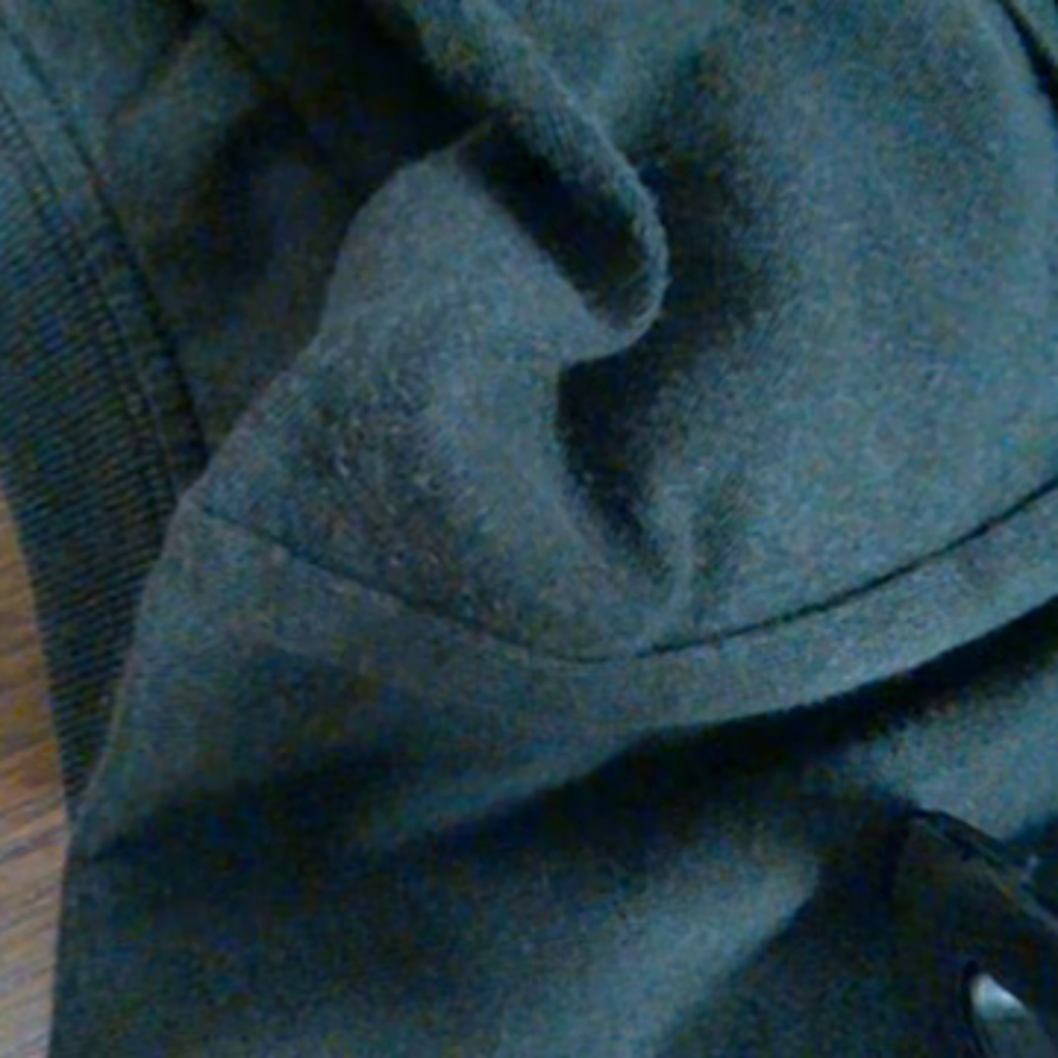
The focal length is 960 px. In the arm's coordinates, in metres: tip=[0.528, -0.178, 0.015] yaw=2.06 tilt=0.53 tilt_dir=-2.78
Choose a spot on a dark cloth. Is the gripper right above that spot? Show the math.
Dark cloth: pixel (677, 395)
Going straight down, the gripper lands at: (422, 831)
Offset right in the image: about 0.028 m
Offset up in the image: about 0.050 m
Image right, in the arm's axes = (cos(yaw), sin(yaw)) = (cos(2.06), sin(2.06)) = (-0.470, 0.883)
Image up, in the arm's axes = (-sin(yaw), cos(yaw)) = (-0.883, -0.470)
Move = offset right * image right + offset up * image up = 0.028 * (-0.470, 0.883) + 0.050 * (-0.883, -0.470) = (-0.057, 0.001) m
Target = tip + move = (0.528, -0.178) + (-0.057, 0.001) = (0.471, -0.177) m
Length of the move = sqrt((-0.057)^2 + 0.001^2) = 0.057 m
Lined up (within 0.02 m)? 0.057 >= 0.02, so no
